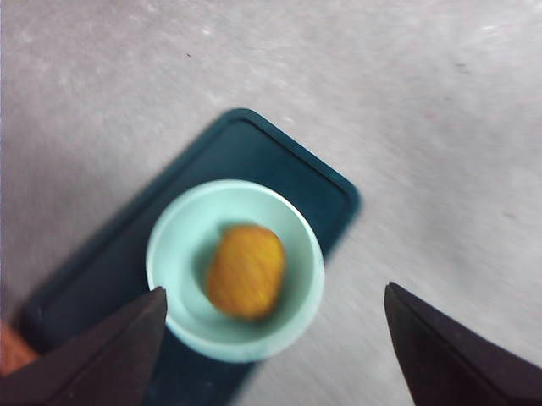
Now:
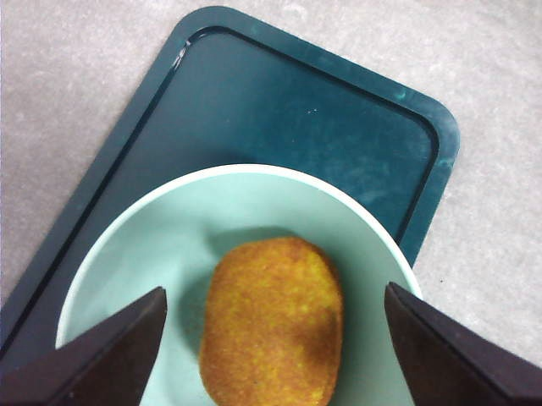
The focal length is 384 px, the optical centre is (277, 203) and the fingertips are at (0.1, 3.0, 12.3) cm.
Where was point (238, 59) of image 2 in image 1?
[253, 138]
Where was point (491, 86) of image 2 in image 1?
[385, 184]
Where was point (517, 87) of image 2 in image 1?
[398, 188]
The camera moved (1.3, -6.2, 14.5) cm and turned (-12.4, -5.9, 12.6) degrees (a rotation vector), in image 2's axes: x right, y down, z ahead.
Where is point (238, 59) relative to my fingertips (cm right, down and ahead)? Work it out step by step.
Same point in image 1: (253, 138)
Lens distortion: small
Without the rotation = (253, 138) rotated by (12.4, 5.9, -12.6) degrees = (268, 52)
Disparity in x = 268 - 238 = 30 px
Pixels from centre = 268 - 277 = -9 px
Depth = (focal length * move right - pixels from centre * move ahead) / disparity = (384 * 1.3 - (-9) * 14.5) / 30 = (499.2 - (-130.5)) / 30 = 629.7 / 30 = 21.0 cm
Right of the camera = (x - centre x) * depth / focal length = (238 - 277) * 21.0 / 384 = -2.1 cm
Down from the camera = (y - centre y) * depth / focal length = (59 - 203) * 21.0 / 384 = -7.9 cm
From the fingertips = (right, down, depth) - fingertips = (-2.1, -7.9, 21.0) - (0.1, 3.0, 12.3) = (-2.2, -10.9, 8.7) cm
Is that point where the fingertips would close? no
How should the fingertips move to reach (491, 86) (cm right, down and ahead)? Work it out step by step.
Same point in image 1: (385, 184)
Lens distortion: small
Without the rotation = (385, 184) rotated by (12.4, 5.9, -12.6) degrees = (418, 67)
Disparity in x = 418 - 491 = -73 px
Pixels from centre = 418 - 277 = 141 px
Depth = (focal length * move right - pixels from centre * move ahead) / disparity = (384 * 1.3 - 141 * 14.5) / (-73) = (499.2 - 2044.5) / (-73) = -1545.3 / (-73) = 21.2 cm
Right of the camera = (x - centre x) * depth / focal length = (491 - 277) * 21.2 / 384 = 11.8 cm
Down from the camera = (y - centre y) * depth / focal length = (86 - 203) * 21.2 / 384 = -6.5 cm
From the fingertips = (right, down, depth) - fingertips = (11.8, -6.5, 21.2) - (0.1, 3.0, 12.3) = (11.7, -9.5, 8.9) cm
Is that point where the fingertips would close? no
